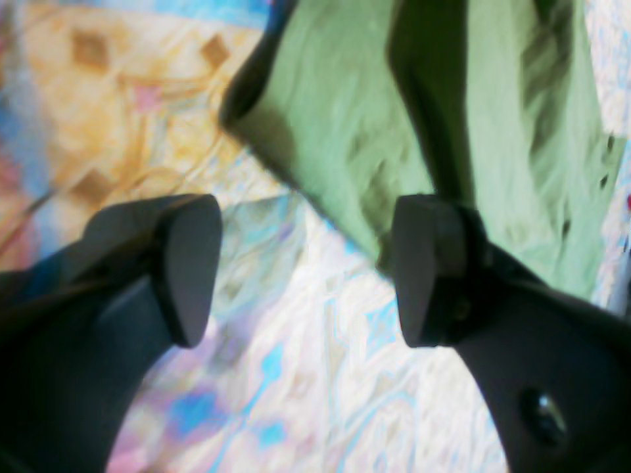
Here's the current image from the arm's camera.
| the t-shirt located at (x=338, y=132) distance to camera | 14.7 cm |
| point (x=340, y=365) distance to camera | 17.3 cm |
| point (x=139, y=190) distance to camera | 9.8 cm |
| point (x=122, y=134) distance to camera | 9.3 cm |
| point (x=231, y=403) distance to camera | 13.1 cm |
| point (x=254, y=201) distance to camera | 12.5 cm |
